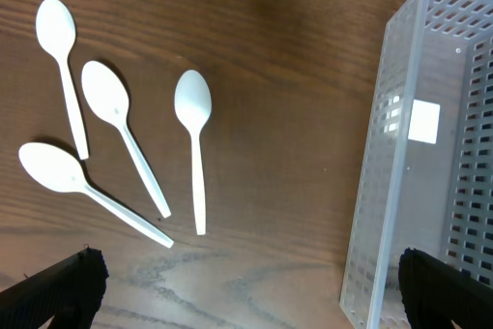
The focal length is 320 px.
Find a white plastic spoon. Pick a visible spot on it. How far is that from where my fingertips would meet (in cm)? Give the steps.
Where the fingertips would meet: at (245, 266), depth ≈ 9.5 cm
White plastic spoon: at (105, 93), depth ≈ 31.2 cm
Forward = object depth − fingertip depth = 31.2 − 9.5 = 21.7 cm
Right of the fingertips ≈ -14.2 cm
Down from the fingertips ≈ -9.6 cm
Distance = √(forward² + right² + down²) = √(21.7² + (-14.2)² + (-9.6)²) = 27.7 cm
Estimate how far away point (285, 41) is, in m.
0.340
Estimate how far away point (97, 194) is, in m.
0.308
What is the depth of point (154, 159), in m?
0.319
